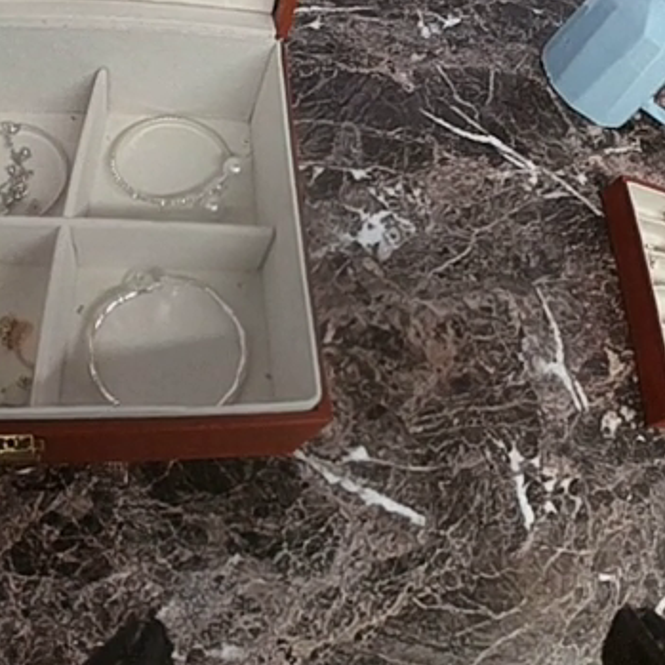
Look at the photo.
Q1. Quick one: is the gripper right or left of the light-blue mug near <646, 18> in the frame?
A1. left

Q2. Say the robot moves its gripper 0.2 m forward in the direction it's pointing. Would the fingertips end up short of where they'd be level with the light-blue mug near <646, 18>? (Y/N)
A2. Y

